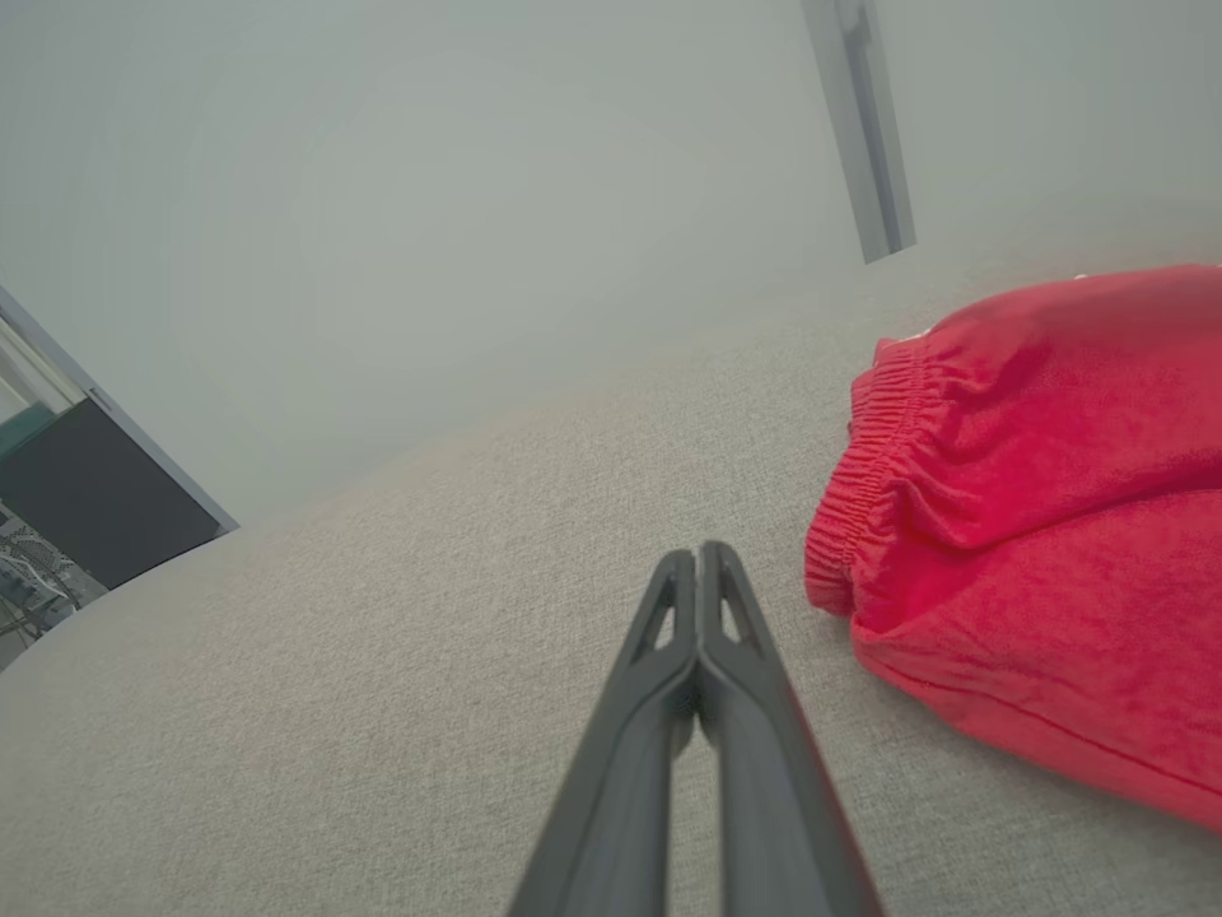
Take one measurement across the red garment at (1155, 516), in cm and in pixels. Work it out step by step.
Physical size ≈ 13.1 cm
Endpoints: (1155, 270), (1155, 805)
Size in pixels = 805 - 270 = 535 px
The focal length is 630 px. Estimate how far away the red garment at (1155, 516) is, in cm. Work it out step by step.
Depth = focal length × physical size / size in pixels = 630 × 13.1 / 535 = 15.4 cm
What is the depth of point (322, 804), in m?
0.242
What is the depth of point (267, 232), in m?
0.682
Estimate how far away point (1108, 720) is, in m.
0.145
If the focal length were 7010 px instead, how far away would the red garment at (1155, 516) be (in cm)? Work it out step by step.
Depth = focal length × physical size / size in pixels = 7010 × 13.1 / 535 = 171.6 cm
